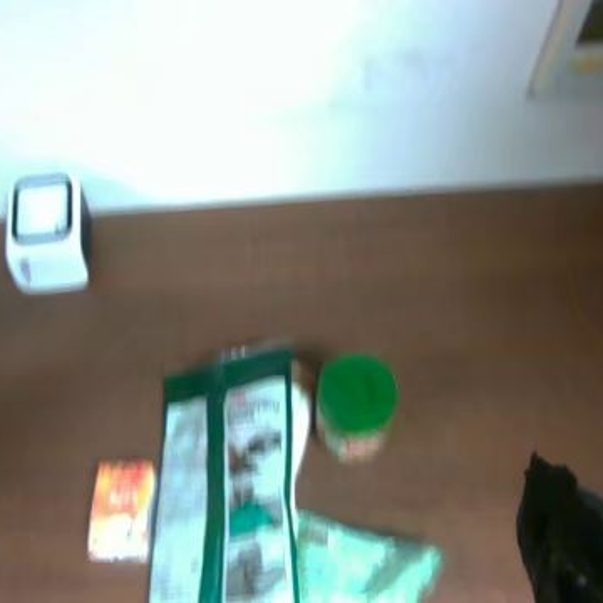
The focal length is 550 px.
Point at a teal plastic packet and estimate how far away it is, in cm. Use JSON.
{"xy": [235, 427], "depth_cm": 48.7}
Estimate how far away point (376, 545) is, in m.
0.43
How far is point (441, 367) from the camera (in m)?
0.56
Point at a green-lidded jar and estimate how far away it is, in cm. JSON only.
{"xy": [357, 386], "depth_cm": 46.1}
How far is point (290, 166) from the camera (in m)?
0.71
